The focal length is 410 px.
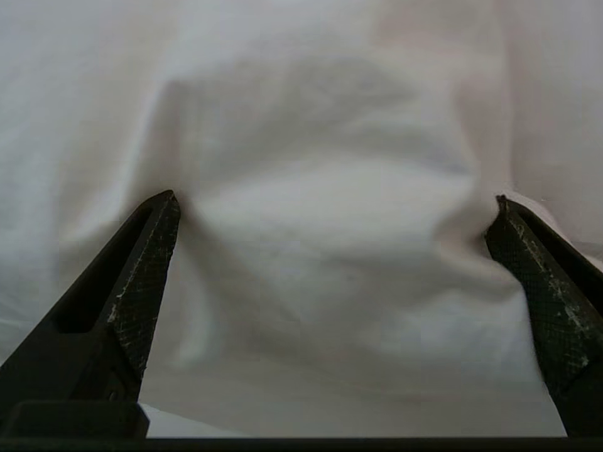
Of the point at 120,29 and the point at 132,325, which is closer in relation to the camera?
the point at 132,325

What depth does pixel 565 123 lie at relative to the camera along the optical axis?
16.1 cm

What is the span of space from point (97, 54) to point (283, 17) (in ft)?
0.235

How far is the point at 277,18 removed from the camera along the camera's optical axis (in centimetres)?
10.7

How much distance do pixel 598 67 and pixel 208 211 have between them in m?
0.160

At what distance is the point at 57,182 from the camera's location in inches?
5.52

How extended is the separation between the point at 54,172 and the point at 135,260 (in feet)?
0.242

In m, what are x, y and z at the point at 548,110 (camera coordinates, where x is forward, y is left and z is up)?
(0.159, -0.099, 0.046)

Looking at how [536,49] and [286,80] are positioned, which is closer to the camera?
[286,80]

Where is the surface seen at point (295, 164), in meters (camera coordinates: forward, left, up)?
(0.105, 0.002, 0.016)

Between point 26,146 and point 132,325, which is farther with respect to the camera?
point 26,146

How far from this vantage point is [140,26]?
5.27 inches

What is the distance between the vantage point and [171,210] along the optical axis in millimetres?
115

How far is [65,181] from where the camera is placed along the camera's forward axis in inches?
5.51

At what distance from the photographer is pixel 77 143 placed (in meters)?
0.138

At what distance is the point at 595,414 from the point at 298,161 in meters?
0.082

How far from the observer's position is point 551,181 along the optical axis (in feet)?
0.556

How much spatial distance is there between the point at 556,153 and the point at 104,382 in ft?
0.587

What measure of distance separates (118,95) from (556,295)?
0.138 meters

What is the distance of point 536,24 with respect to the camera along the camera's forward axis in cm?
15.1

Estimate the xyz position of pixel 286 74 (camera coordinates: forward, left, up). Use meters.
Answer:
(0.104, 0.004, 0.039)
